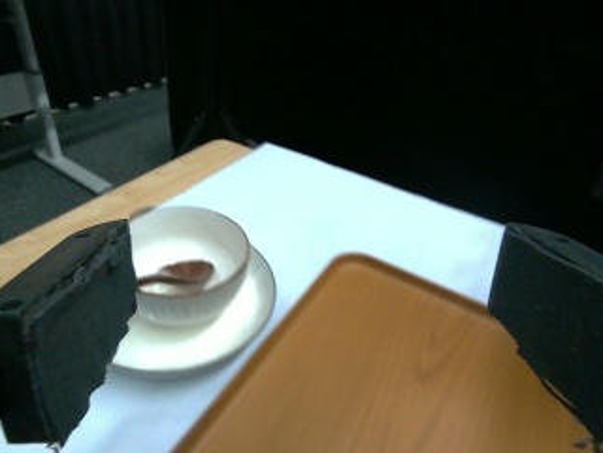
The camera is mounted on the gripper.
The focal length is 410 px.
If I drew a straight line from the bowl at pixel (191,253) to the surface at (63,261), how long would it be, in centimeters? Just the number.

31.4

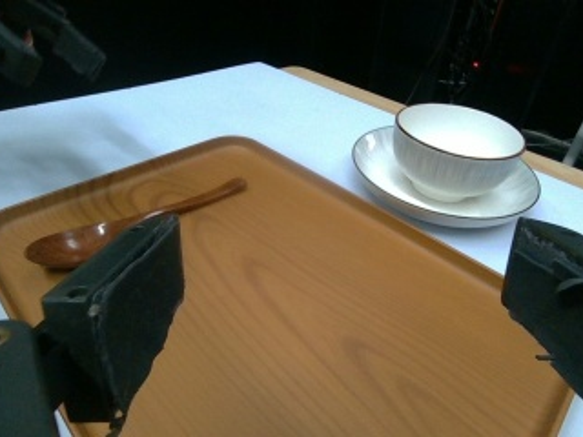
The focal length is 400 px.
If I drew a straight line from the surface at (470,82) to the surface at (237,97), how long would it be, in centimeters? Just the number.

190.0

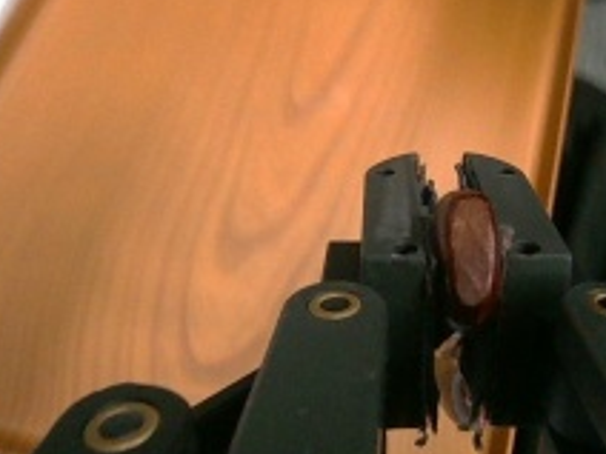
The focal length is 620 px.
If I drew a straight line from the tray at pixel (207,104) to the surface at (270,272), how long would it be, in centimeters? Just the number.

8.2

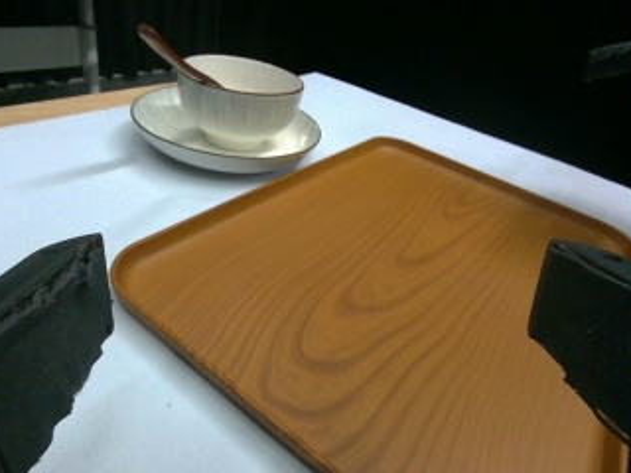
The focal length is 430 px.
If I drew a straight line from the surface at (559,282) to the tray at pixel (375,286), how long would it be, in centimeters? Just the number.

20.3

